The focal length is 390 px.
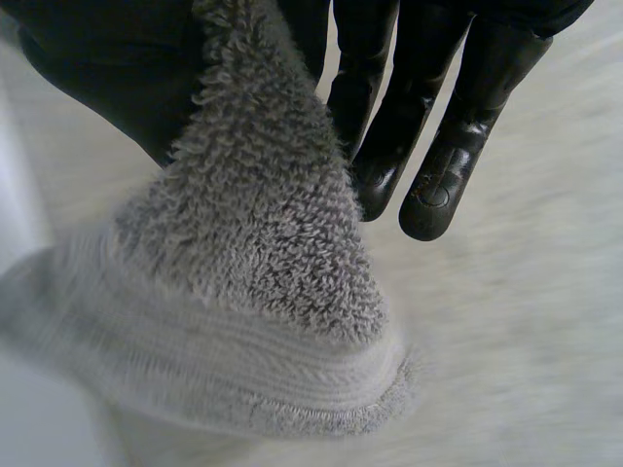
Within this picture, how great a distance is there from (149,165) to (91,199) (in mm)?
102

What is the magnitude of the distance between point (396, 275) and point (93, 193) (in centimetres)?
47.6

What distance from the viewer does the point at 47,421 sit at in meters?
0.478

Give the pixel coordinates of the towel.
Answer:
[274, 253]

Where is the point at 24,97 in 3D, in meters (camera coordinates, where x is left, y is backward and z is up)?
(0.458, -0.614, 0.214)

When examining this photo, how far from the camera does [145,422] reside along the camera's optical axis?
0.535 metres

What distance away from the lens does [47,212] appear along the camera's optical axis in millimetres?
585

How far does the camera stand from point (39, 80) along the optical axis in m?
0.618

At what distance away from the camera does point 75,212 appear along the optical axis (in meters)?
0.585

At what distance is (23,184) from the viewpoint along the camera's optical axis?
23.30 inches

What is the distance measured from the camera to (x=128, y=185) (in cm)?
59.1

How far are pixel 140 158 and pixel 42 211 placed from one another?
0.170m

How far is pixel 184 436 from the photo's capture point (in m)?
0.531

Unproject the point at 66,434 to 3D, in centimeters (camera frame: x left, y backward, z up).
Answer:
(31.7, -49.8, -26.8)
